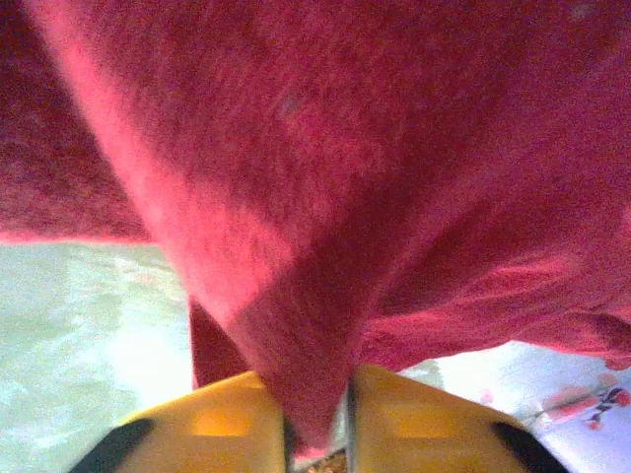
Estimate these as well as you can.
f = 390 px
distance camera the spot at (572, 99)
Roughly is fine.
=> Approximately 8 centimeters
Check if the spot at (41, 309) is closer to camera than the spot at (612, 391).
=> Yes
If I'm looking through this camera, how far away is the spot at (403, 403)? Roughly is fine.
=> Approximately 7 centimeters
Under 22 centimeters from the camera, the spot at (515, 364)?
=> No
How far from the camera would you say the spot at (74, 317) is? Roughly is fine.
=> Approximately 9 centimeters
